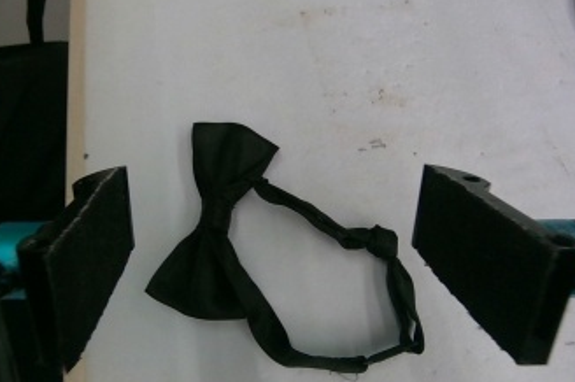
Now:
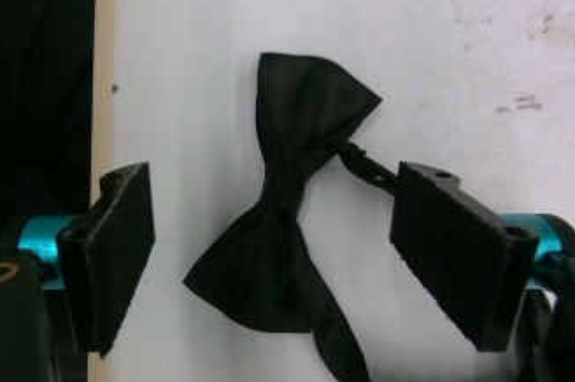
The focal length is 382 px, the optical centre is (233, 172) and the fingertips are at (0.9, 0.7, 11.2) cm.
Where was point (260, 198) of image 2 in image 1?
[199, 221]
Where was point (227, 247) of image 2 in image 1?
[176, 260]
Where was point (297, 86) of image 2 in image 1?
[220, 143]
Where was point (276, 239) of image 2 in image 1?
[212, 249]
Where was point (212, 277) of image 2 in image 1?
[168, 284]
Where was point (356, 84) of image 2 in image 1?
[261, 139]
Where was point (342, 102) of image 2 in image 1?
[253, 151]
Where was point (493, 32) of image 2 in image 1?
[348, 101]
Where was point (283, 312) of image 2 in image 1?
[223, 305]
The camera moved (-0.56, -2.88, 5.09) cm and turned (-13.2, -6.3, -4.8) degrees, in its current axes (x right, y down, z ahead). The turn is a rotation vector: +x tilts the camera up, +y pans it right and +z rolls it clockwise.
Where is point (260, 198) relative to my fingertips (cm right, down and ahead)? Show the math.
Same point in image 1: (199, 221)
Lens distortion: small
With the camera's turn undone = (199, 221) rotated by (13.2, 6.3, 4.8) degrees = (241, 131)
Disparity in y = 131 − 198 = -67 px
Pixels from centre = 131 − 172 = -41 px
Depth = (focal length × move down − pixels from centre × move ahead) / disparity = (382 × (-2.88) − (-41) × 5.09) / (-67) = (-1100.16 − (-208.69)) / (-67) = -891.47 / (-67) = 13.3 cm
Right of the camera = (x − centre x) × depth / focal length = (260 − 233) × 13.3 / 382 = 0.9 cm
Down from the camera = (y − centre y) × depth / focal length = (198 − 172) × 13.3 / 382 = 0.9 cm
From the fingertips = (right, down, depth) − fingertips = (0.9, 0.9, 13.3) − (0.9, 0.7, 11.2) = (0.0, 0.2, 2.1) cm
If I closed now, would that point be between the fingertips? no
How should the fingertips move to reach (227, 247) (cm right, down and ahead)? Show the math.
Same point in image 1: (176, 260)
Lens distortion: small
With the camera's turn undone = (176, 260) rotated by (13.2, 6.3, 4.8) degrees = (216, 167)
Disparity in y = 167 − 247 = -80 px
Pixels from centre = 167 − 172 = -5 px
Depth = (focal length × move down − pixels from centre × move ahead) / disparity = (382 × (-2.88) − (-5) × 5.09) / (-80) = (-1100.16 − (-25.45)) / (-80) = -1074.71 / (-80) = 13.4 cm
Right of the camera = (x − centre x) × depth / focal length = (227 − 233) × 13.4 / 382 = -0.2 cm
Down from the camera = (y − centre y) × depth / focal length = (247 − 172) × 13.4 / 382 = 2.6 cm
From the fingertips = (right, down, depth) − fingertips = (-0.2, 2.6, 13.4) − (0.9, 0.7, 11.2) = (-1.1, 1.9, 2.2) cm
If I closed now, would that point be between the fingertips? no
